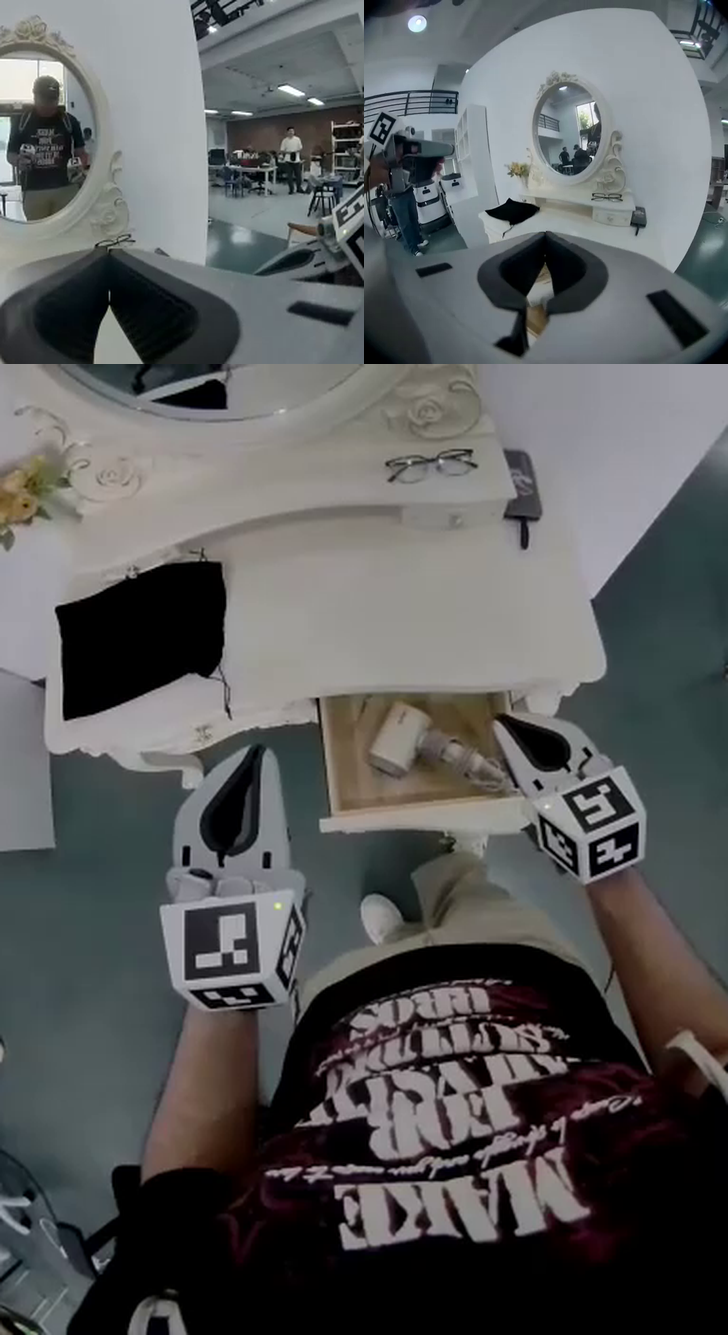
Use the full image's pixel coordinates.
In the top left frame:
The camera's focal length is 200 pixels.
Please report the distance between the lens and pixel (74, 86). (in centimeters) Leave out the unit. 54
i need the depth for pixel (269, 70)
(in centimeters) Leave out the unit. 371
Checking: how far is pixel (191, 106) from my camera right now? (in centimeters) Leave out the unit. 93
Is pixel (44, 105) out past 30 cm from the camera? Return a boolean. True
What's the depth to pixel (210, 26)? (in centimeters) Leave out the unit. 323
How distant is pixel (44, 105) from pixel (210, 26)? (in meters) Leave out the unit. 3.89
